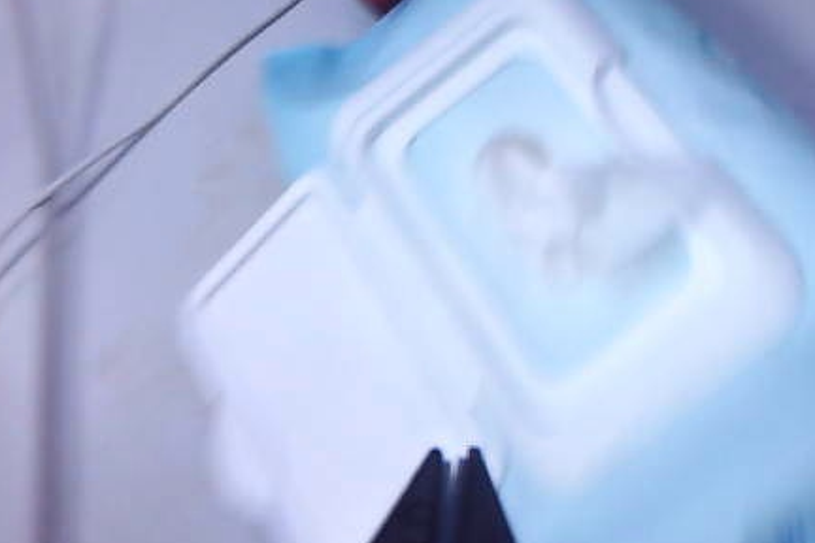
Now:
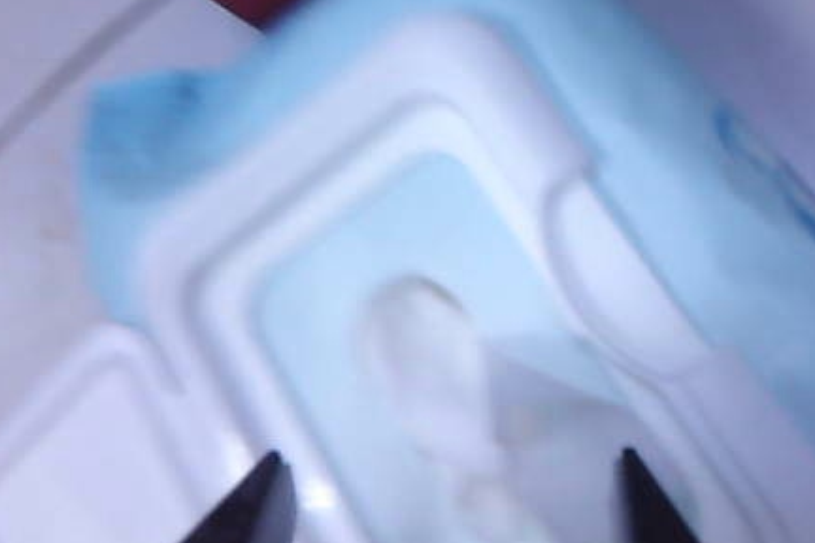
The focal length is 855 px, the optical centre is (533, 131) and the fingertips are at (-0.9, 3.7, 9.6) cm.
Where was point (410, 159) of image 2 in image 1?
[506, 62]
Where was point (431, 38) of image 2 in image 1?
out of view
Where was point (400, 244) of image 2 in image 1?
[501, 112]
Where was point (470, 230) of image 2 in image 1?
[545, 100]
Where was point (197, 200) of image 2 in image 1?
[366, 94]
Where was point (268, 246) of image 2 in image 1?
[416, 116]
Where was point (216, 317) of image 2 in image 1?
[383, 162]
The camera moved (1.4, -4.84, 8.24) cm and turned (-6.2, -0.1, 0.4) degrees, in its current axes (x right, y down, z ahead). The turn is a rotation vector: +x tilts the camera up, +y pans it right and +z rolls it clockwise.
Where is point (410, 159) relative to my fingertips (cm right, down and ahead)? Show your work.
Match in image 1: (506, 62)
Lens distortion: small
With the camera's turn undone = (506, 62) rotated by (6.2, 0.1, -0.4) degrees = (506, -32)
Shift in y = -32 - 159 = -191 px
Pixels from centre = -32 - 131 = -163 px
Depth = (focal length · move down - pixels from centre · move ahead) / shift = (855 · (-4.84) - (-163) · 8.24) / (-191) = (-4138.2 - (-1343.12)) / (-191) = -2795.08 / (-191) = 14.6 cm
Right of the camera = (x - centre x) · depth / focal length = (410 - 533) · 14.6 / 855 = -2.1 cm
Down from the camera = (y - centre y) · depth / focal length = (159 - 131) · 14.6 / 855 = 0.5 cm
Offset = (right, down, depth) - fingertips = (-2.1, 0.5, 14.6) - (-0.9, 3.7, 9.6) = (-1.2, -3.2, 5.0) cm
If I closed now, would that point be between the fingertips? no
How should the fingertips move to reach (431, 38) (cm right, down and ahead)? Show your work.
Match in image 1: out of view, so can't triangulate
Depth ≈ 14.8 cm
Right of the camera = (x - centre x) · depth / focal length = (431 - 533) · 14.8 / 855 = -1.8 cm
Down from the camera = (y - centre y) · depth / focal length = (38 - 131) · 14.8 / 855 = -1.6 cm
Offset = (right, down, depth) - fingertips = (-1.8, -1.6, 14.8) - (-0.9, 3.7, 9.6) = (-0.9, -5.3, 5.2) cm
If I closed now, would that point be between the fingertips? no
